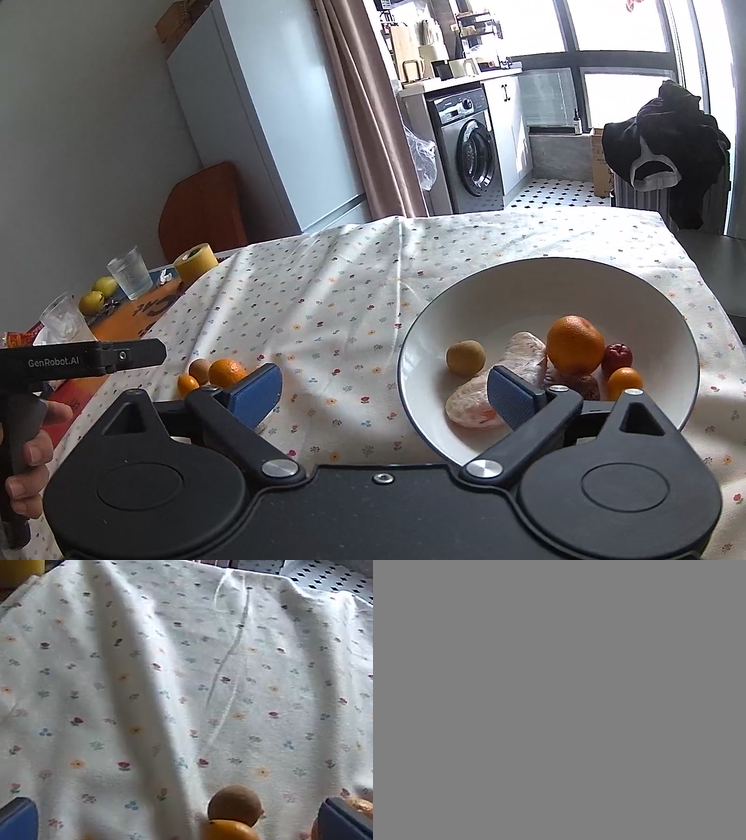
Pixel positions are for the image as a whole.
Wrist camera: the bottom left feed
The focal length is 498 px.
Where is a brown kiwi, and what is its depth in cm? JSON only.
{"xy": [234, 803], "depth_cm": 23.9}
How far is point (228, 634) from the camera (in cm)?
41.1
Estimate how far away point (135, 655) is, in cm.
34.5
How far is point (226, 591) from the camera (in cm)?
47.9
